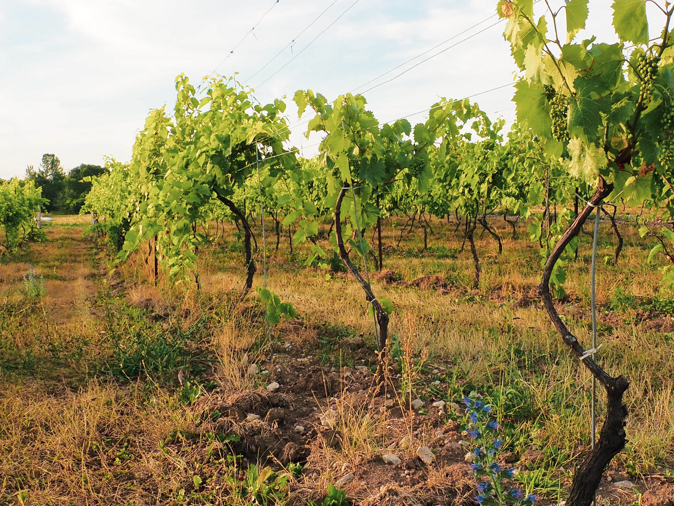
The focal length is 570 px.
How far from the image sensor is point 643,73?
202 centimetres

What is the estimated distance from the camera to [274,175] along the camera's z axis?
7109 millimetres

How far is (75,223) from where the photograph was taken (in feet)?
160

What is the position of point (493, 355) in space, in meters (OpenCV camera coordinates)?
(1.43, 0.92, 5.02)

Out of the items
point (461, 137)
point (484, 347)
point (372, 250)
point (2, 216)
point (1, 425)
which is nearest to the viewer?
point (1, 425)

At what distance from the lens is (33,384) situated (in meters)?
5.23

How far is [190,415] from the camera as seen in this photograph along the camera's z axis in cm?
400

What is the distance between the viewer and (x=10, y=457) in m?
3.83

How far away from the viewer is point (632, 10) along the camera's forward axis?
6.50ft

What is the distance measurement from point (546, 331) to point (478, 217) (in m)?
12.2

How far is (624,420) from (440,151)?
204 inches

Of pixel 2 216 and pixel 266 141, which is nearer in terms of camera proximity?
pixel 266 141

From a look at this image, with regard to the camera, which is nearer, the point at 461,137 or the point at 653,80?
the point at 653,80

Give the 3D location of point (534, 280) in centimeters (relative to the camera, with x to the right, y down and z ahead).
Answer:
(345, 47, 953)

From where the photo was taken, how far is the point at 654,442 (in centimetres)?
324

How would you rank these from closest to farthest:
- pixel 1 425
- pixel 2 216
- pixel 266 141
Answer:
pixel 1 425
pixel 266 141
pixel 2 216

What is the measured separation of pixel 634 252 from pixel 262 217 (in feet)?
32.4

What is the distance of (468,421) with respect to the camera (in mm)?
2164

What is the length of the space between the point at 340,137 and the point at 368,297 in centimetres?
139

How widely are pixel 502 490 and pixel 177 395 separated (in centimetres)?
297

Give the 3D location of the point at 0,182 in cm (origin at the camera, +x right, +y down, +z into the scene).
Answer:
(-1107, -241, 2038)

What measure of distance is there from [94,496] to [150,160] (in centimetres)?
591

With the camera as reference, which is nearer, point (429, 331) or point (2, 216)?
point (429, 331)
